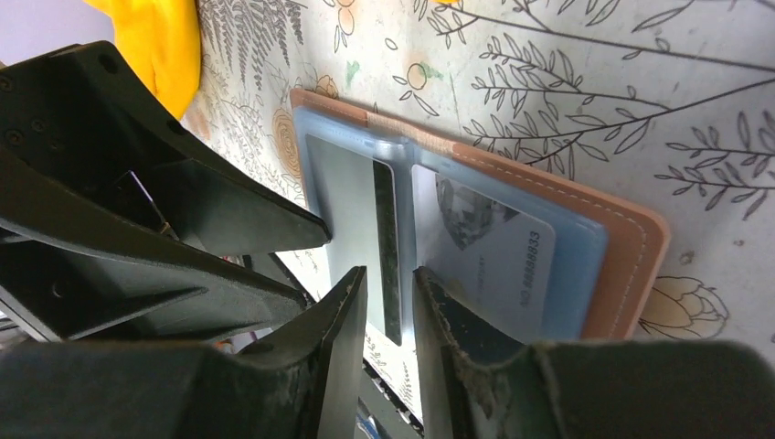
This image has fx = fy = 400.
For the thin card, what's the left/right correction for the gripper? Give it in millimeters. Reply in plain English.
Should be 28 mm to the right.
